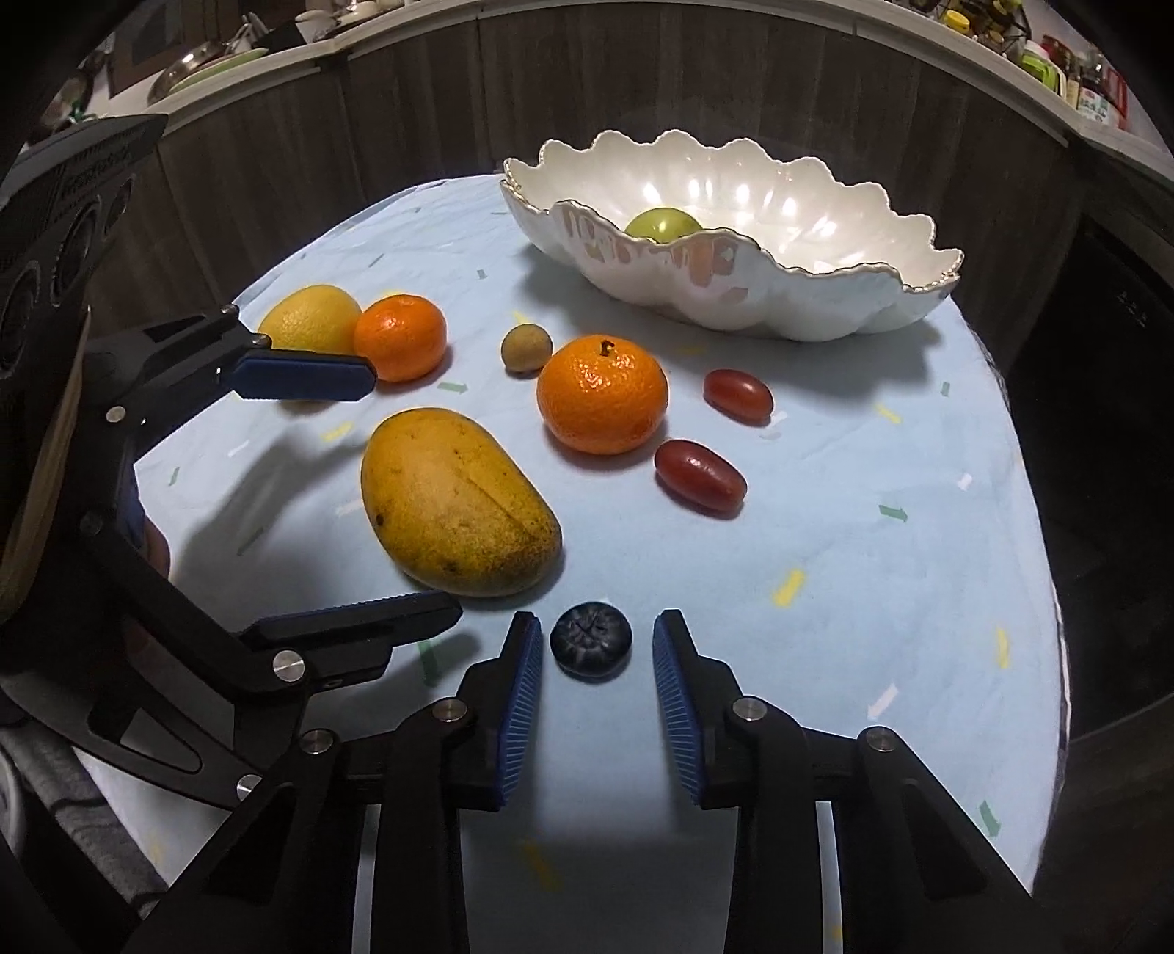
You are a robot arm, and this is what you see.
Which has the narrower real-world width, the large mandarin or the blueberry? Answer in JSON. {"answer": "blueberry"}
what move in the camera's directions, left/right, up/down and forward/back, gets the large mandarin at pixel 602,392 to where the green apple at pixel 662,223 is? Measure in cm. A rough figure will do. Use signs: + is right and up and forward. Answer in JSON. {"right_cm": 3, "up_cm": 10, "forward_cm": 4}
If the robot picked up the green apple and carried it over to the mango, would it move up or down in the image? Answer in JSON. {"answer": "down"}
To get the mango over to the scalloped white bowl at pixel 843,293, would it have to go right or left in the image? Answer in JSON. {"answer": "right"}
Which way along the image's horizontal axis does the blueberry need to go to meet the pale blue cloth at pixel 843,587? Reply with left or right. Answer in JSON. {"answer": "right"}
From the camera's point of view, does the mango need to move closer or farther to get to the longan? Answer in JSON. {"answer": "farther"}
